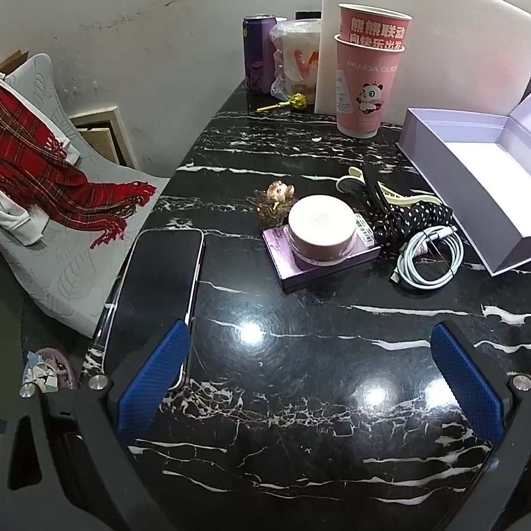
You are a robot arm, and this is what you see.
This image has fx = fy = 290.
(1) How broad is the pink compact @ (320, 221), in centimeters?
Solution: 4.8
